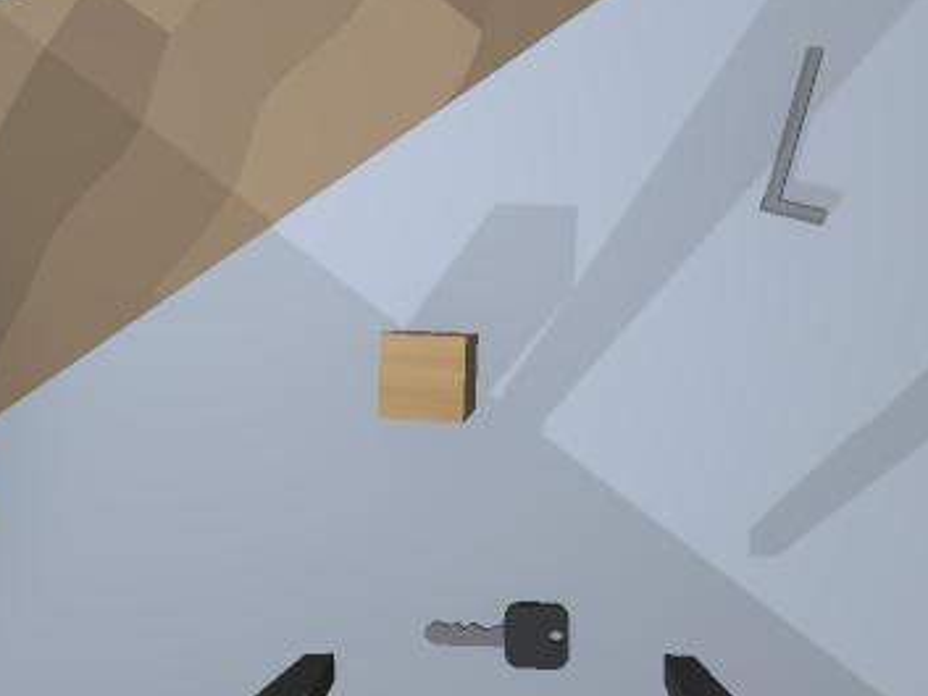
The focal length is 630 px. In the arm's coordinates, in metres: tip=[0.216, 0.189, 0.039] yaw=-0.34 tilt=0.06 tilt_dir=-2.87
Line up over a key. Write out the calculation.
Key: pixel (516, 634)
Going straight down, the gripper lands at: (504, 632)
Error right in the image ≈ 0.003 m
Error up in the image ≈ 0.000 m
Image right, in the arm's axes = (cos(yaw), sin(yaw)) = (cos(-0.34), sin(-0.34)) = (0.943, -0.333)
Image up, in the arm's axes = (-sin(yaw), cos(yaw)) = (0.333, 0.943)
Move = error right * image right + error up * image up = 0.003 * (0.943, -0.333) + 0.000 * (0.333, 0.943) = (0.003, -0.001) m
Goal = tip + move = (0.216, 0.189) + (0.003, -0.001) = (0.219, 0.188) m
Length of the move = sqrt(0.003^2 + (-0.001)^2) = 0.003 m
Lined up to begin with (within 0.02 m)? 0.003 < 0.02, so yes
